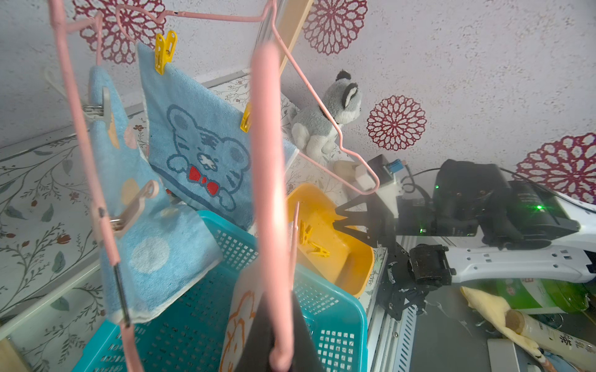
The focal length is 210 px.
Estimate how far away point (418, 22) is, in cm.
52.4
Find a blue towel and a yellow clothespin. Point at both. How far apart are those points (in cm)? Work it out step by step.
Blue towel: pixel (168, 250), depth ≈ 28.1 cm
Yellow clothespin: pixel (164, 44), depth ≈ 25.8 cm
Difference in the image plane ≈ 24.6 cm
Depth difference = 28.1 - 25.8 = 2.3 cm
Distance = √(difference in the image plane² + depth difference²) = √(24.6² + 2.3²) = 24.7 cm
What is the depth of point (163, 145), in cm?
39.4
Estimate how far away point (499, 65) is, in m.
0.486
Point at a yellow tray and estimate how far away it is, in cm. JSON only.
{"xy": [346, 267], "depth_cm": 50.2}
